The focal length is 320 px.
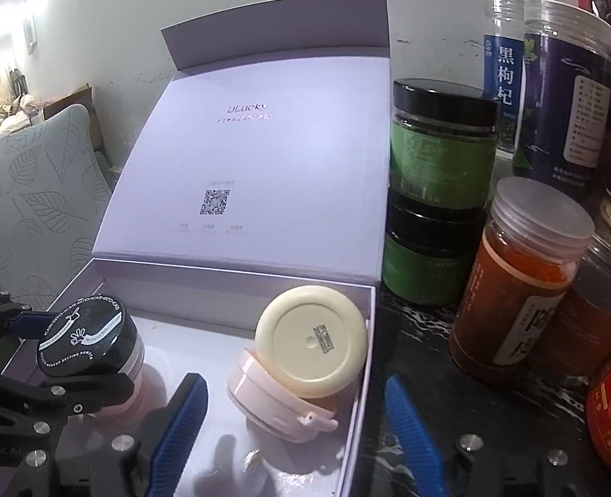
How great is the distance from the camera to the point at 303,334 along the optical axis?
5.62 inches

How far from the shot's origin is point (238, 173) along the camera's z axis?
0.722ft

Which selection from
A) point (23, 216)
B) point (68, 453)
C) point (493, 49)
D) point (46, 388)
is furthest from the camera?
point (23, 216)

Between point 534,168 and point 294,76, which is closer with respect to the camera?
point 534,168

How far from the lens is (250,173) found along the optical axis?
218mm

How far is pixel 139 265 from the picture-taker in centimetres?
21.5

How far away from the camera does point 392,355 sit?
0.679 ft

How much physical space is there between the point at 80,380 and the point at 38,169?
0.771 metres

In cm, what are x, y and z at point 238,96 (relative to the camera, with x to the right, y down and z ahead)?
(-5.7, -13.5, 25.7)

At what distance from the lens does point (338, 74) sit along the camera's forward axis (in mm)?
244

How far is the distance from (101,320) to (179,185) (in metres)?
0.116

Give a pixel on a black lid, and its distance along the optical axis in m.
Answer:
(445, 103), 0.157 m

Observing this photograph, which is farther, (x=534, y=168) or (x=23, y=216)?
(x=23, y=216)

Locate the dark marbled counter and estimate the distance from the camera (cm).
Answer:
(382, 489), 13.3 cm

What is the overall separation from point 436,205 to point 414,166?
0.092 feet

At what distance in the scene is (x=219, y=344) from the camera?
0.219m

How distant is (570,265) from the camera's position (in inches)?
4.81

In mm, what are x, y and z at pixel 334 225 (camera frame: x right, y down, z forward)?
(17, -14, 191)

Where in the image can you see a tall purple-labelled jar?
(564, 92)

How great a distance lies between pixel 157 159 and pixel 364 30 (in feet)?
0.709

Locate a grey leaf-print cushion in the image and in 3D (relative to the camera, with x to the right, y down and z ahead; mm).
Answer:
[32,203], at (-655, -139, 569)
